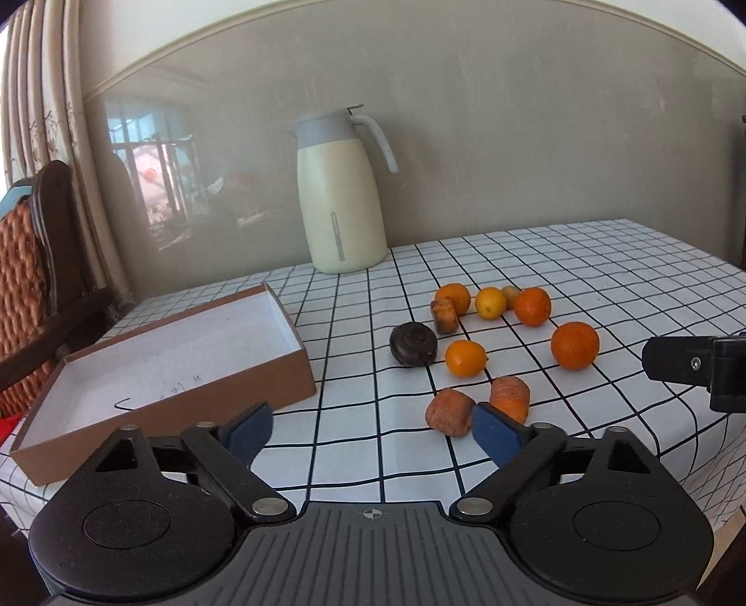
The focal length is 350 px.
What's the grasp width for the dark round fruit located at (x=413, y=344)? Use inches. 1.7 in
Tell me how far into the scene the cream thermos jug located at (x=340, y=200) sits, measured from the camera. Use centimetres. 51.8 cm
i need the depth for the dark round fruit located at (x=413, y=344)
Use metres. 0.298 m
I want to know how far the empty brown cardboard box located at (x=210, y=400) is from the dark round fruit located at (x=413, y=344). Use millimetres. 176 mm
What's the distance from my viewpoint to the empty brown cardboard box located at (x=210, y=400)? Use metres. 0.252 m
